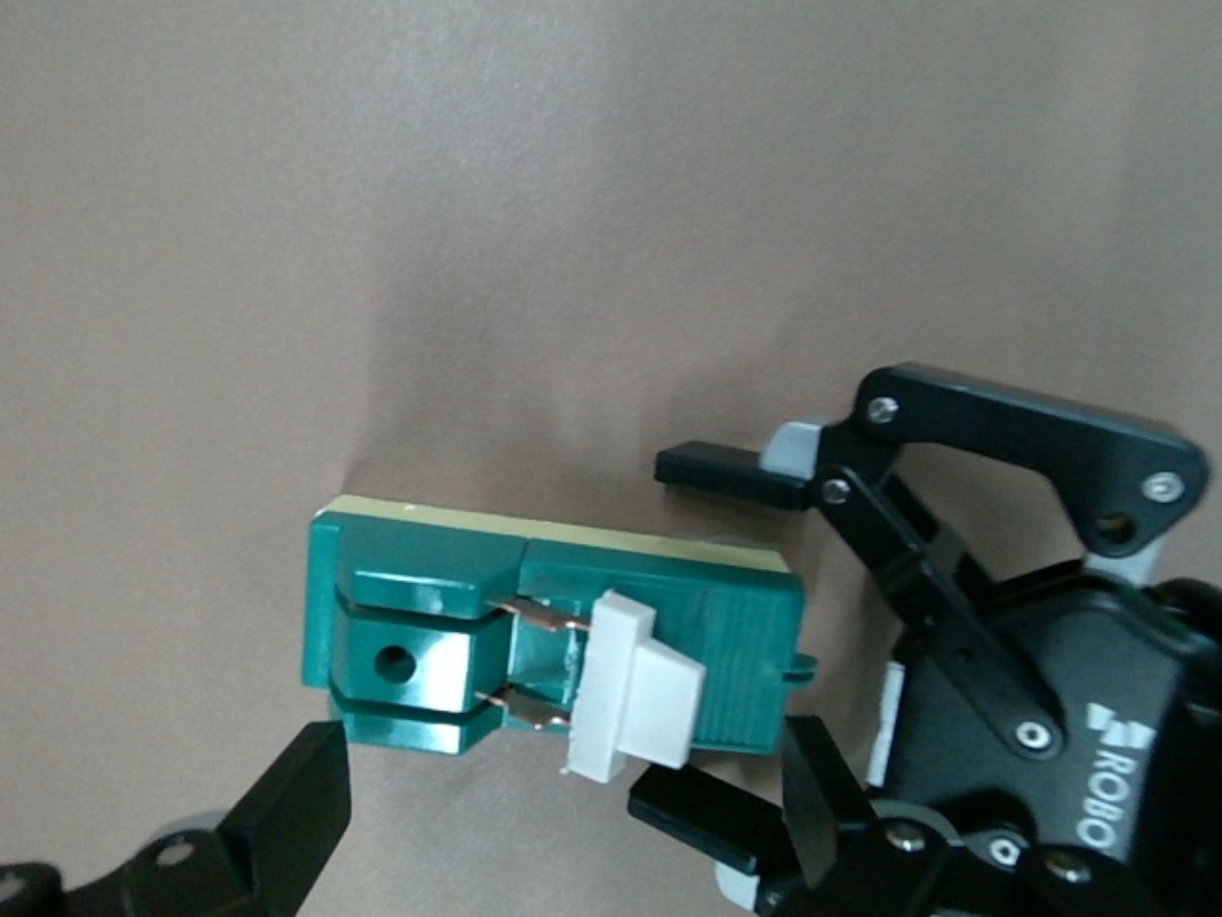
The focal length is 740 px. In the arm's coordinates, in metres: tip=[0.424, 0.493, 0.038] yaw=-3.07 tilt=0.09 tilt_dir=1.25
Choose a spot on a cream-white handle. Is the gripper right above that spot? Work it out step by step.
Cream-white handle: pixel (632, 700)
Spot straight below the gripper: (566, 730)
Gap right in the picture ~ 0.015 m
Gap up in the picture ~ 0.013 m
Picture right, in the arm's axes = (cos(yaw), sin(yaw)) = (cos(-3.07), sin(-3.07)) = (-0.997, -0.072)
Picture up, in the arm's axes = (-sin(yaw), cos(yaw)) = (0.072, -0.997)
Move = gap right * picture right + gap up * picture up = 0.015 * (-0.997, -0.072) + 0.013 * (0.072, -0.997) = (-0.014, -0.014) m
New position = tip + move = (0.424, 0.493) + (-0.014, -0.014) = (0.410, 0.479) m
Distance to move = sqrt((-0.014)**2 + (-0.014)**2) = 0.01980 m
Lined up (within 0.02 m)? 0.01980 < 0.02, so yes
